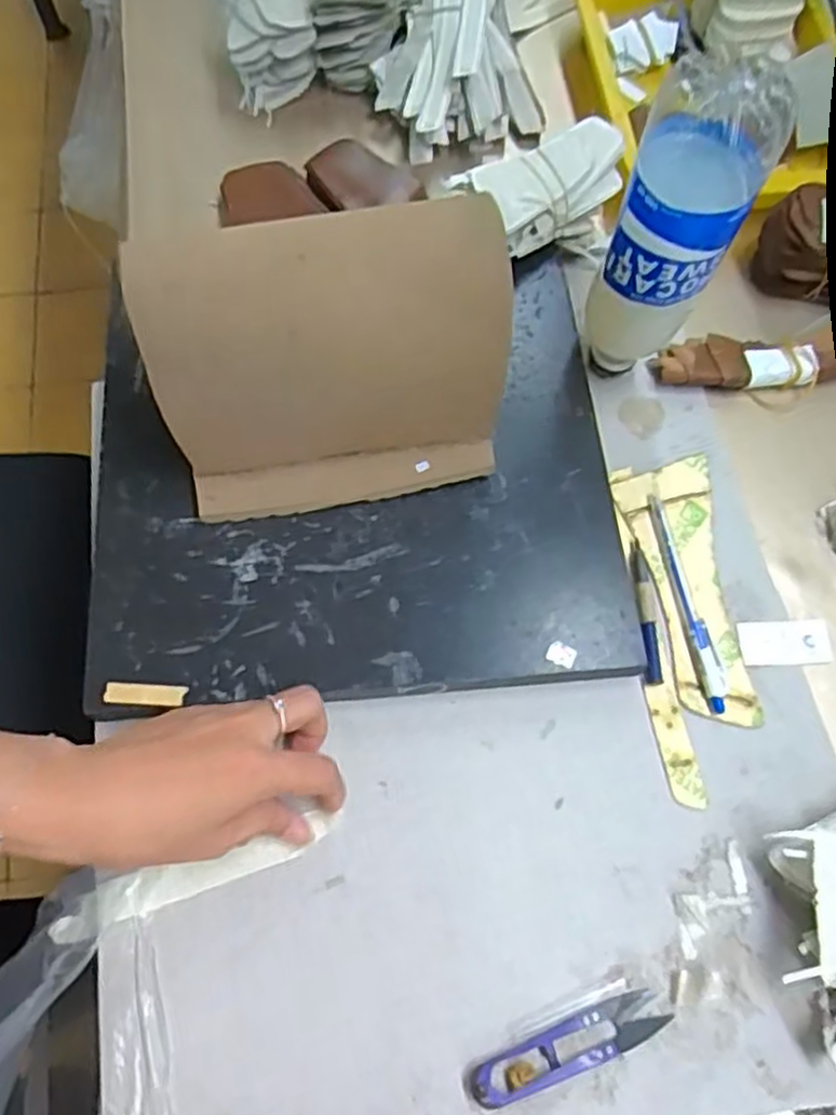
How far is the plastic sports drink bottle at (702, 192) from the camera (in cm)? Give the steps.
Opposite edges: (754, 55), (607, 374)
True size across the view ≈ 19.5 cm
Apparent size = sqrt((754 - 607)^2 + (374 - 55)^2) = 351 px
Focal length ≈ 780 px
Depth = focal length * true size / apparent size = 780 * 19.5 / 351 = 43.3 cm
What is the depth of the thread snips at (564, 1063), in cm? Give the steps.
Opposite edges: (465, 1090), (654, 995)
True size across the view ≈ 10.2 cm
Apparent size = sqrt((654 - 465)^2 + (1090 - 995)^2) = 212 px
Depth = focal length * true size / apparent size = 780 * 10.2 / 212 = 37.5 cm
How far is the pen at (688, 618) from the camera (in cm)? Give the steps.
Opposite edges: (656, 497), (722, 715)
True size across the view ≈ 13.5 cm
Apparent size = sqrt((722 - 656)^2 + (715 - 497)^2) = 228 px
Depth = focal length * true size / apparent size = 780 * 13.5 / 228 = 46.2 cm
